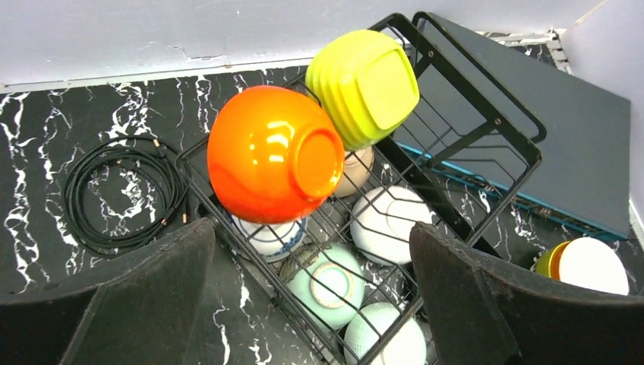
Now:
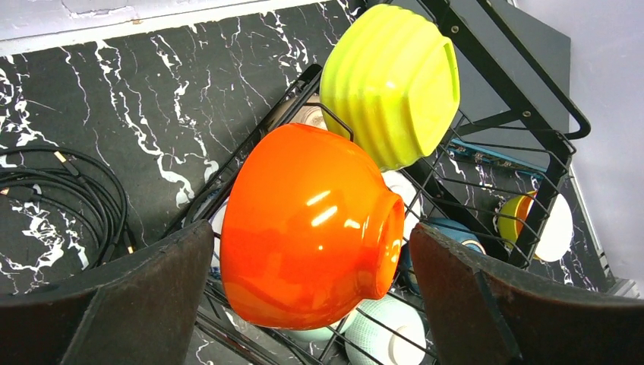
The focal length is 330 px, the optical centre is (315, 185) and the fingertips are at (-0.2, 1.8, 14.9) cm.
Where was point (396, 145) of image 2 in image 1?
[356, 118]
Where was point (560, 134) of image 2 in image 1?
[528, 139]
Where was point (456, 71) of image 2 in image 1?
[412, 72]
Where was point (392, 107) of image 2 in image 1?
[348, 87]
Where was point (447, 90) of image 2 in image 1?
[406, 84]
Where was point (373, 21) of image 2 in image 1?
[345, 38]
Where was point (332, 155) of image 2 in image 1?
[280, 97]
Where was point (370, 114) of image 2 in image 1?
[335, 93]
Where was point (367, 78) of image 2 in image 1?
[331, 69]
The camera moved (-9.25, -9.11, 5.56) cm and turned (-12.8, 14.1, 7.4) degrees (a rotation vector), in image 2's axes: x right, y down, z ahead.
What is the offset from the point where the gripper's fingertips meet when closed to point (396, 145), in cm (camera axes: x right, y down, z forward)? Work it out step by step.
Match in image 1: (356, 118)
Lens distortion: small
Without the rotation = (356, 118) rotated by (12.8, -14.1, -7.4) degrees = (259, 36)
Parallax in x = 259 − 396 = -137 px
Pixels from centre = 259 − 315 = -56 px
Depth = (focal length × move right − pixels from centre × move ahead) ÷ parallax = (330 × (-9.25) − (-56) × 5.56) ÷ (-137) = (-3052.5 − (-311.36)) ÷ (-137) = -2741.14 ÷ (-137) = 20.0 cm
Right of the camera = (x − centre x) × depth ÷ focal length = (396 − 315) × 20.0 ÷ 330 = 4.9 cm
Down from the camera = (y − centre y) × depth ÷ focal length = (145 − 185) × 20.0 ÷ 330 = -2.4 cm
From the fingertips = (right, down, depth) − fingertips = (4.9, -2.4, 20.0) − (-0.2, 1.8, 14.9) = (5.1, -4.2, 5.1) cm
If I closed now, would that point be between the fingertips? no
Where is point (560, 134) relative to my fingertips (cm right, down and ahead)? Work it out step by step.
Match in image 1: (528, 139)
Lens distortion: small
Without the rotation = (528, 139) rotated by (12.8, -14.1, -7.4) degrees = (425, 49)
Parallax in x = 425 − 560 = -135 px
Pixels from centre = 425 − 315 = 110 px
Depth = (focal length × move right − pixels from centre × move ahead) ÷ parallax = (330 × (-9.25) − 110 × 5.56) ÷ (-135) = (-3052.5 − 611.6) ÷ (-135) = -3664.1 ÷ (-135) = 27.1 cm
Right of the camera ≈ 20.5 cm
Down from the camera ≈ -4.2 cm
From the fingertips = (right, down, depth) − fingertips = (20.5, -4.2, 27.1) − (-0.2, 1.8, 14.9) = (20.7, -6.0, 12.2) cm
If I closed now, would that point be between the fingertips? no
